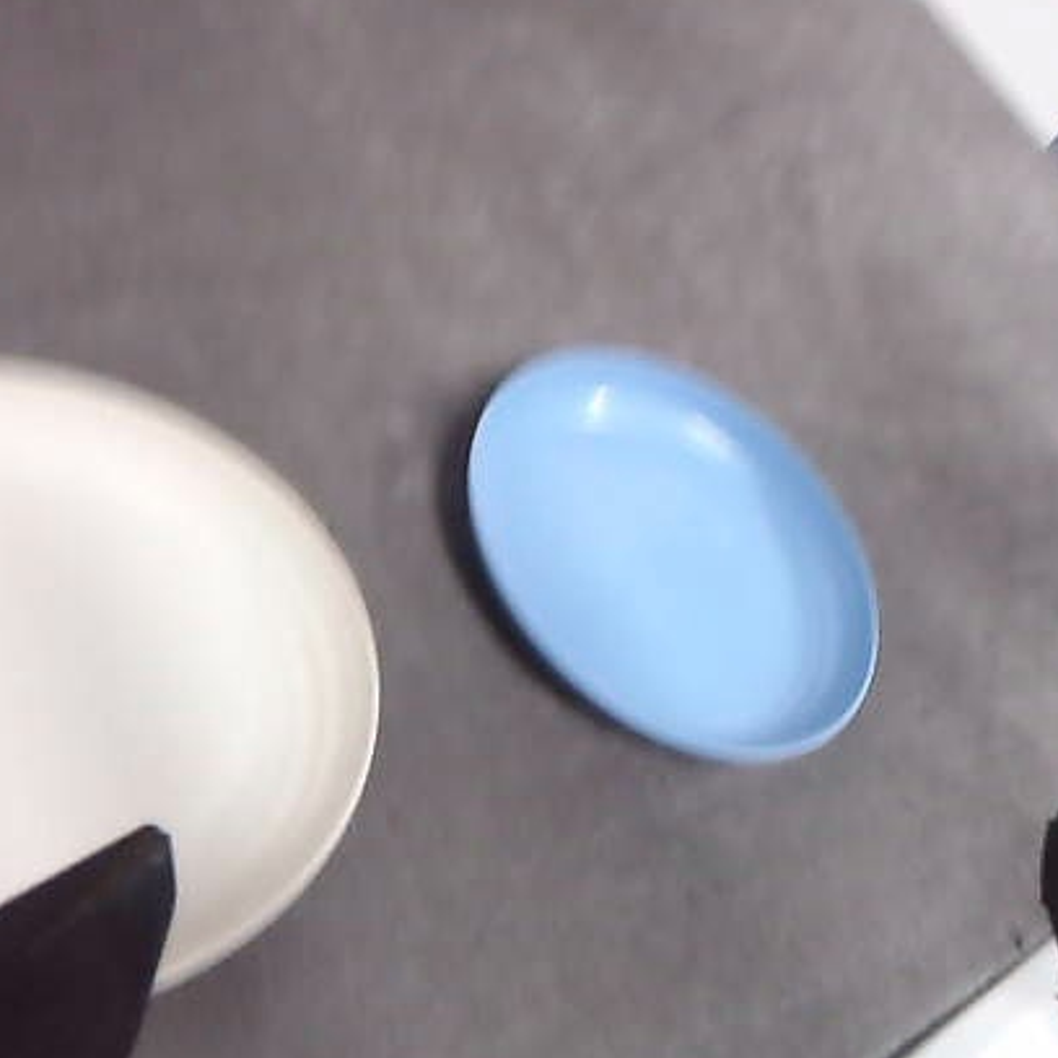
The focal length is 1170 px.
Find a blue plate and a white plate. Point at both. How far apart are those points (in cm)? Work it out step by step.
Blue plate: pixel (672, 551), depth ≈ 51.2 cm
White plate: pixel (27, 646), depth ≈ 35.3 cm
Difference in the image plane ≈ 20.3 cm
Depth difference = 51.2 − 35.3 = 15.9 cm
Straight-line distance = √(difference in the image plane² + depth difference²) = √(20.3² + 15.9²) = 25.8 cm
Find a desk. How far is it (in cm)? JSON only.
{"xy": [281, 156], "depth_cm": 52.7}
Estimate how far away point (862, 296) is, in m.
0.734
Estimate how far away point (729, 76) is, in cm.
80.3
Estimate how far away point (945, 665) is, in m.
0.577
